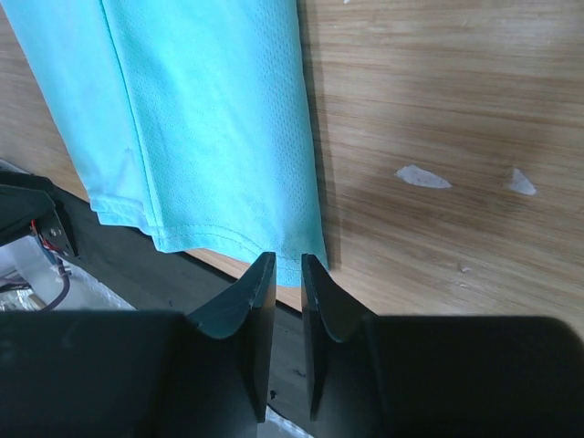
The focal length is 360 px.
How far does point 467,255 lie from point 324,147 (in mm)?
65

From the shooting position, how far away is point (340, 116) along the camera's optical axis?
129mm

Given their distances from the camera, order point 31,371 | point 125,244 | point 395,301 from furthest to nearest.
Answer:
point 125,244, point 395,301, point 31,371

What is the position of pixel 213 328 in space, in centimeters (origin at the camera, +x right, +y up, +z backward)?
(-1.6, -2.2, -7.1)

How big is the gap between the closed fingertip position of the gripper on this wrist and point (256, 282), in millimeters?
42

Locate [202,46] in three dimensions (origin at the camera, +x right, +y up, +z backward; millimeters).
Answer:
(-38, 72, -148)

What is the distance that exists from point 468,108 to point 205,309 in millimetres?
91

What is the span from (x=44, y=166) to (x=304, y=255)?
0.331m

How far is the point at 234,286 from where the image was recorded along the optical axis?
10.6cm

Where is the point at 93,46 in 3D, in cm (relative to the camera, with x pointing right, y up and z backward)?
(-11.3, 9.7, -20.0)

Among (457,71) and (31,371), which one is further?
(457,71)

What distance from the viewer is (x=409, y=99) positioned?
111mm

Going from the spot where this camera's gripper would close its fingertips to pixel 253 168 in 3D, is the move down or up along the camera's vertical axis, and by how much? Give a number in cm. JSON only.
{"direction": "up", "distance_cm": 4.0}

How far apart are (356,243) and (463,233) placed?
0.044 metres

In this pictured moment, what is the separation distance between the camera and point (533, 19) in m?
0.085

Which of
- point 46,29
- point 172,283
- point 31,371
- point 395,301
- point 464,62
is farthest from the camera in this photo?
point 172,283

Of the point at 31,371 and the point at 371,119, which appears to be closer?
the point at 31,371

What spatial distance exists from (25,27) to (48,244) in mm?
269

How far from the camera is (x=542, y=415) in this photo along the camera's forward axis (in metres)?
0.029

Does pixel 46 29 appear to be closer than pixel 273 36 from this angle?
No

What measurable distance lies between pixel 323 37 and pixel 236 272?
14.3 centimetres

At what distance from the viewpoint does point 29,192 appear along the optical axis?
0.231m

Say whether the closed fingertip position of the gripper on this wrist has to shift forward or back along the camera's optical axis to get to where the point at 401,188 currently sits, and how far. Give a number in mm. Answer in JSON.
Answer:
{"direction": "back", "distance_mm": 23}

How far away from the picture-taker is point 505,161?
103 millimetres

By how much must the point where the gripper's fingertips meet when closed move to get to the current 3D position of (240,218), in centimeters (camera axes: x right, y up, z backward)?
(-2.4, 1.8, -3.2)

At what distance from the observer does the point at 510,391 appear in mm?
30

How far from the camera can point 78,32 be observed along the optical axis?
0.202m
